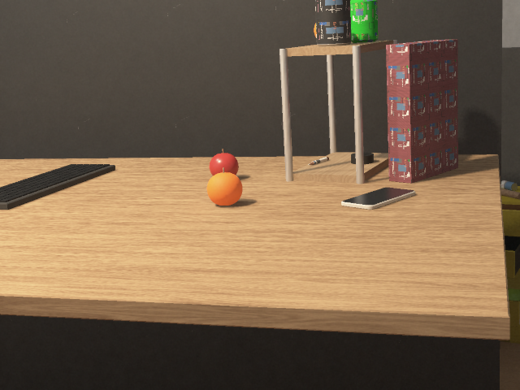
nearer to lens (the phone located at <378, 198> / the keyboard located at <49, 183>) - the phone
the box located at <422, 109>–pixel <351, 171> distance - 0.20 metres
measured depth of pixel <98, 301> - 1.05 metres
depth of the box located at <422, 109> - 1.66 metres
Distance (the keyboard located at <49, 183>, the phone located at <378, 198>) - 0.76 metres
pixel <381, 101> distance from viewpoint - 2.19 metres
